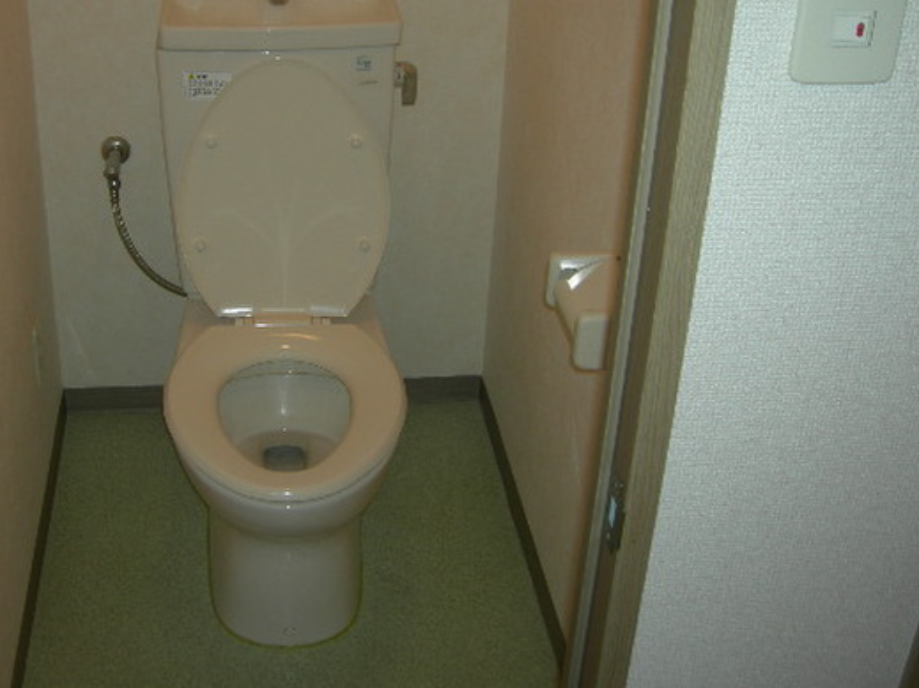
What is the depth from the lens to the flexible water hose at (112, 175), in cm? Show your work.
Opposite edges: (112, 135), (173, 294)
Real span parallel to the image plane: about 31.2 cm
Span in pixels = sqrt((173 - 112)^2 + (294 - 135)^2) = 170 px
Focal length: about 1290 px
Depth = focal length * real span / span in pixels = 1290 * 31.2 / 170 = 236.8 cm
